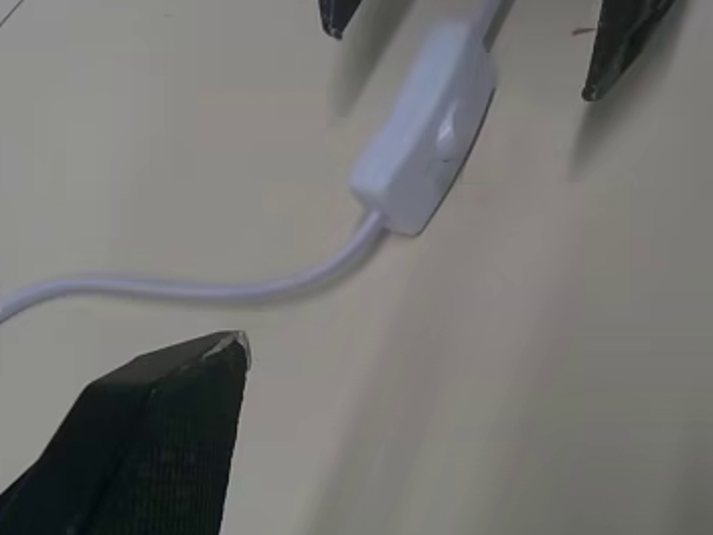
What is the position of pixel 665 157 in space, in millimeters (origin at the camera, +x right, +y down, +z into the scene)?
(80, -29, 199)

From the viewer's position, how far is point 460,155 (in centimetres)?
21.6

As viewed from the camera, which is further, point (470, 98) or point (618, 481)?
point (470, 98)

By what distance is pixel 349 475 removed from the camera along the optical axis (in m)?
0.19

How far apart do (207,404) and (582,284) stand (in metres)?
0.12

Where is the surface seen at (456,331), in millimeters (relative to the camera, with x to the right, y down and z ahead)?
(25, 16, 196)

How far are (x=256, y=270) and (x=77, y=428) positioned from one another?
15.3 cm

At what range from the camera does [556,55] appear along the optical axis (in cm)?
22.8

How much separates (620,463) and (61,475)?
5.01 inches

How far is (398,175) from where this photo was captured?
19.8 cm

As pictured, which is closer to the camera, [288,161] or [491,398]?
[491,398]

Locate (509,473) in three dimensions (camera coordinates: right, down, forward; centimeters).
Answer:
(3.4, 4.6, 17.4)

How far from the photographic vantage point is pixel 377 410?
0.19 m

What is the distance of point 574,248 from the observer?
196 mm

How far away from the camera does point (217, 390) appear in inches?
3.73

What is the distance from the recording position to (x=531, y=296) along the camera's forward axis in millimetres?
193

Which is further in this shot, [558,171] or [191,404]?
[558,171]

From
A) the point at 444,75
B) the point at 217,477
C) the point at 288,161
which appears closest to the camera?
the point at 217,477

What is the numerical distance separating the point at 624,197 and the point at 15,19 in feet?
0.85

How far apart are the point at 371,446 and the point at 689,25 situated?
14.6cm

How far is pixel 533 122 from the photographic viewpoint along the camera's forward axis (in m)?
0.22

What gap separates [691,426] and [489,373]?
0.05 metres

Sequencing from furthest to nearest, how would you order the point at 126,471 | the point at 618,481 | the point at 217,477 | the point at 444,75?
the point at 444,75, the point at 618,481, the point at 217,477, the point at 126,471
